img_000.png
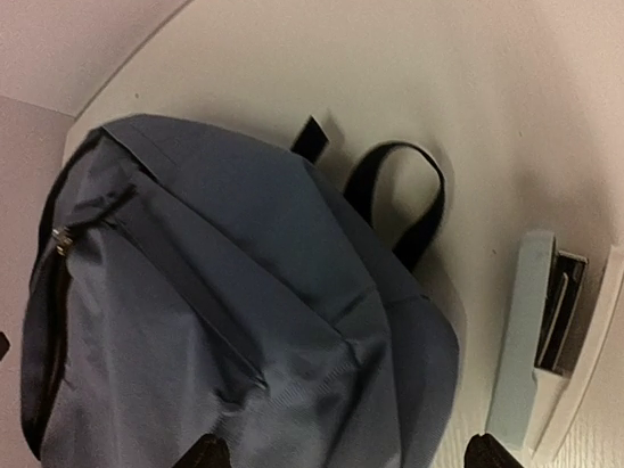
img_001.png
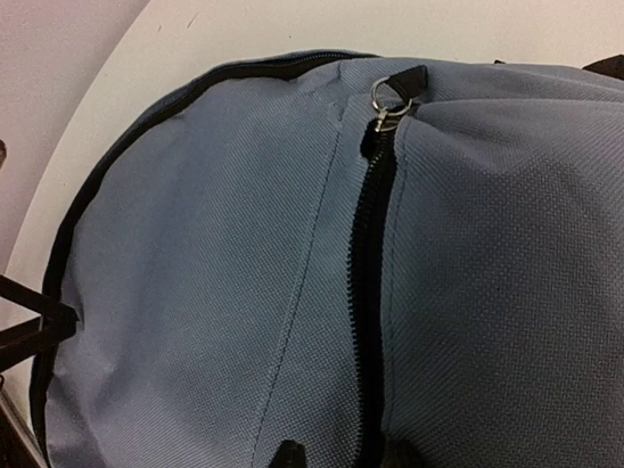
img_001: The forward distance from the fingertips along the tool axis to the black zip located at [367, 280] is 1.6 inches.
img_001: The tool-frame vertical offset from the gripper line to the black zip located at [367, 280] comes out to 1.2 inches up.
